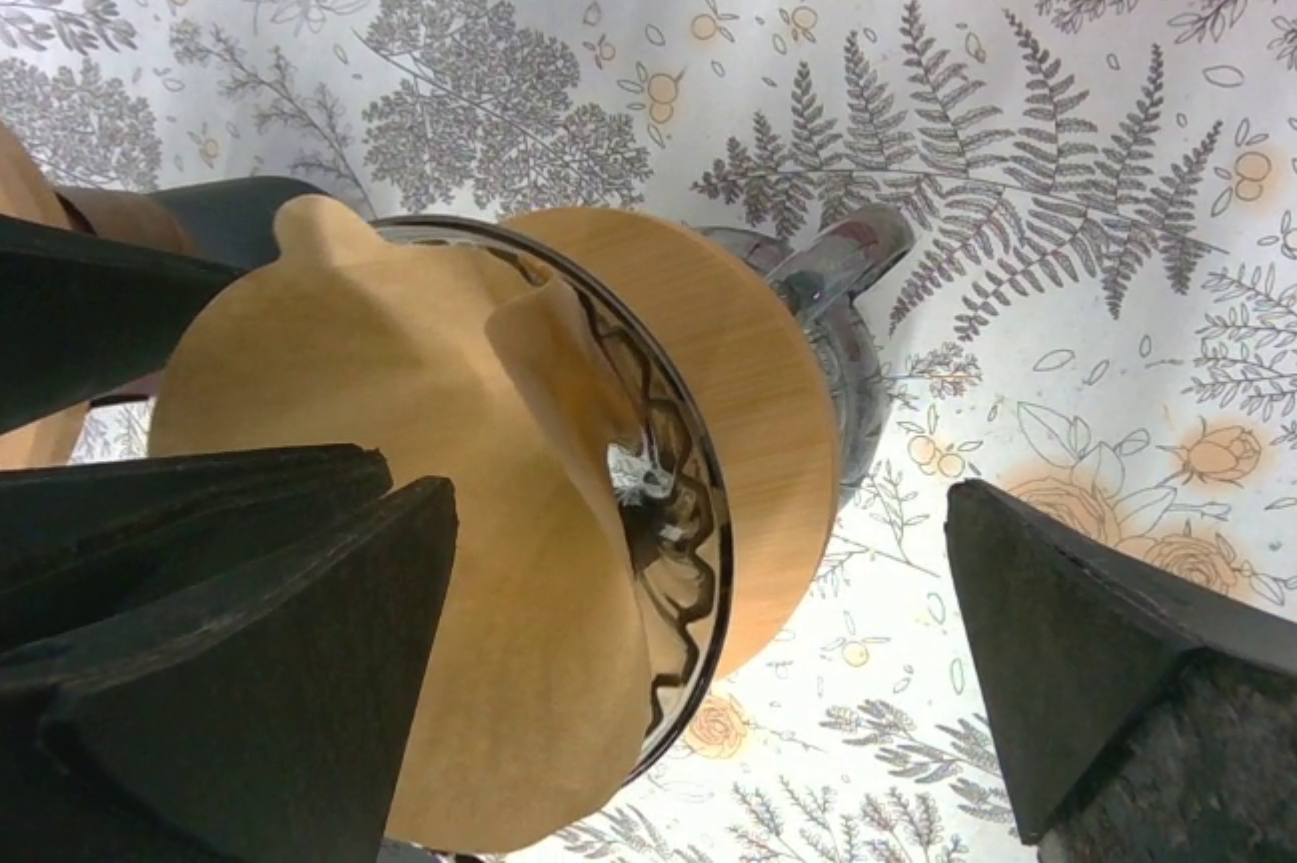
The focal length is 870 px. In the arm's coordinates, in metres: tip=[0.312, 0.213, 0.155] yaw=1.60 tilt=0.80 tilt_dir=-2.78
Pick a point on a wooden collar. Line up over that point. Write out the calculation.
Wooden collar: at (758, 404)
Spot straight below the gripper: (699, 499)
Offset right in the image ≈ -0.001 m
Offset up in the image ≈ 0.011 m
Image right, in the arm's axes = (cos(yaw), sin(yaw)) = (cos(1.60), sin(1.60)) = (-0.029, 1.000)
Image up, in the arm's axes = (-sin(yaw), cos(yaw)) = (-1.000, -0.029)
Move = offset right × image right + offset up × image up = -0.001 × (-0.029, 1.000) + 0.011 × (-1.000, -0.029) = (-0.011, -0.001) m
Goal = tip + move = (0.312, 0.213) + (-0.011, -0.001) = (0.301, 0.212) m
Length of the move = √((-0.011)² + (-0.001)²) = 0.011 m
Lined up to begin with (within 0.02 m)? 0.011 < 0.02, so yes
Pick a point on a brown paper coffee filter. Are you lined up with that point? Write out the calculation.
Brown paper coffee filter: at (388, 384)
Spot straight below the gripper: (699, 499)
Offset right in the image ≈ -0.046 m
Offset up in the image ≈ 0.021 m
Image right, in the arm's axes = (cos(yaw), sin(yaw)) = (cos(1.60), sin(1.60)) = (-0.029, 1.000)
Image up, in the arm's axes = (-sin(yaw), cos(yaw)) = (-1.000, -0.029)
Move = offset right × image right + offset up × image up = -0.046 × (-0.029, 1.000) + 0.021 × (-1.000, -0.029) = (-0.020, -0.047) m
Goal = tip + move = (0.312, 0.213) + (-0.020, -0.047) = (0.292, 0.166) m
Length of the move = √((-0.020)² + (-0.047)²) = 0.051 m
Lined up (within 0.02 m)? 0.051 ≥ 0.02, so no
